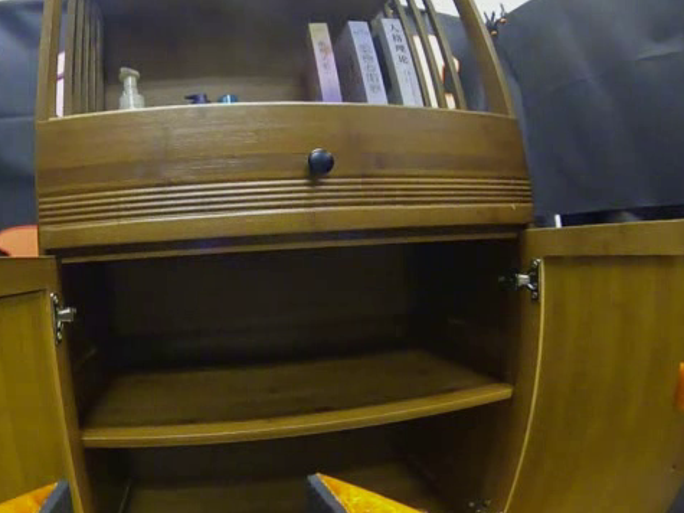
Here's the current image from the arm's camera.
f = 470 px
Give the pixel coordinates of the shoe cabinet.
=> (282, 170)
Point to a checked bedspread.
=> The camera can't see the checked bedspread from here.
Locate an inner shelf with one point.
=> (285, 395)
